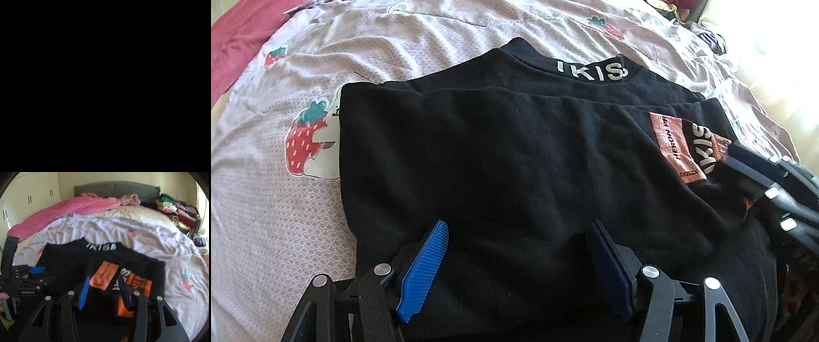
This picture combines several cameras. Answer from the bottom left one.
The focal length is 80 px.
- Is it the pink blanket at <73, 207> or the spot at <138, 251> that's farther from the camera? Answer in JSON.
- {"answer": "pink blanket at <73, 207>"}
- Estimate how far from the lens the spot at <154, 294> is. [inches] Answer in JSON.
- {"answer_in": 4.8}
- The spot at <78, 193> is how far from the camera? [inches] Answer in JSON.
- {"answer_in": 59.9}
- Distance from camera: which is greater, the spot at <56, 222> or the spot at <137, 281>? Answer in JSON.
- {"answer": "spot at <56, 222>"}
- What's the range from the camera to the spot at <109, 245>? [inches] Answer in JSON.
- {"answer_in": 9.4}
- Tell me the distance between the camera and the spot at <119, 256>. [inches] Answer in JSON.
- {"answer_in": 8.4}
